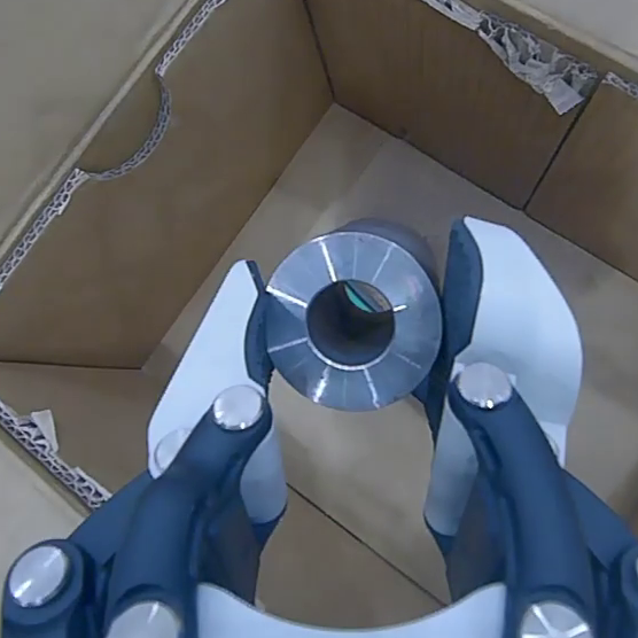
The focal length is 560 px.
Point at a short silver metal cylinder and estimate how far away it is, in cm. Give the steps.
Location: (355, 323)
Opposite edges: (267, 316), (441, 316)
Apparent span = 441 - 267 = 174 px
Physical span: about 3.5 cm
Depth = focal length * physical span / apparent span = 560 * 3.5 / 174 = 11.3 cm
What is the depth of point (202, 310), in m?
0.365
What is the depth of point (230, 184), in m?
0.325
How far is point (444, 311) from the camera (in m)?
0.111
